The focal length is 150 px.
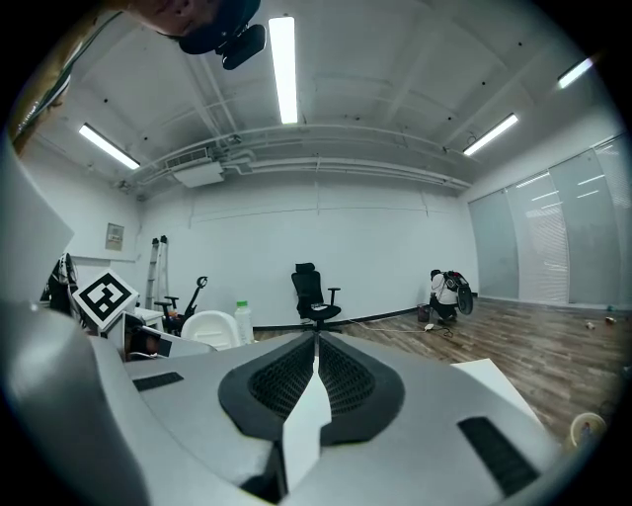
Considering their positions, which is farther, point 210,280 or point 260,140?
point 210,280

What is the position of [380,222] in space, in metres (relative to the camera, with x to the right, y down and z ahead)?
(1.250, -0.695, 2.764)

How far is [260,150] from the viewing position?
233.8 centimetres

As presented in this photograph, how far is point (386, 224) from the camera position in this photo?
2.772m

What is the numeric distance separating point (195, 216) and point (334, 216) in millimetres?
2815

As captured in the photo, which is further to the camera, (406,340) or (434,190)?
(434,190)

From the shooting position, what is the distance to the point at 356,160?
220.7cm

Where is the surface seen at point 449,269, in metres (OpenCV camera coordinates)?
(3.128, 0.263, 2.828)

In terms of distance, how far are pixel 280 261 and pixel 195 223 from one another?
197.9cm

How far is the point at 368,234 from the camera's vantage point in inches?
107.11

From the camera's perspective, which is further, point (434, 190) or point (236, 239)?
point (434, 190)

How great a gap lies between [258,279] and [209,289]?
3.286ft

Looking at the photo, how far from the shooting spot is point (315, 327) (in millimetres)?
2282

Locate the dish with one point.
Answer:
[210,328]

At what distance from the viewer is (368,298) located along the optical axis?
263.6 cm

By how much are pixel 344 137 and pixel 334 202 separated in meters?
1.194

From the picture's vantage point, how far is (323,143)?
2478 millimetres

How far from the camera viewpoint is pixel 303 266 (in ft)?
8.023
